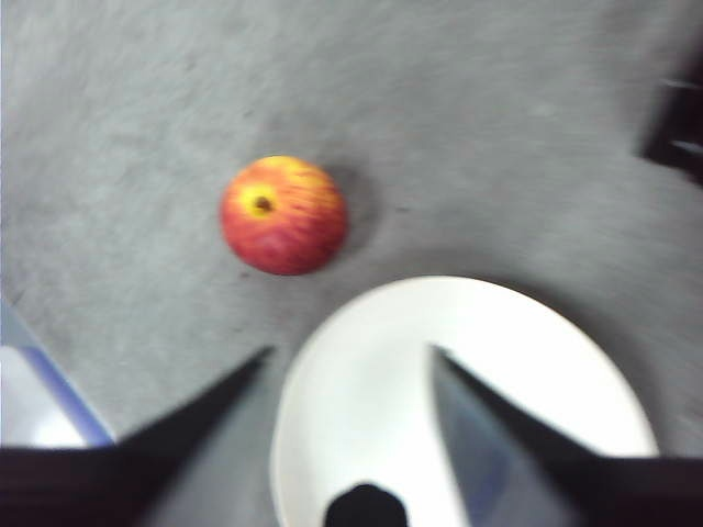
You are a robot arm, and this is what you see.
If a person looks straight into the lens, is the apple on their right side relative to the blue strip?
=> No
Which direction, right or left in the image, do you nudge the apple to move it farther from the blue strip?
=> Right
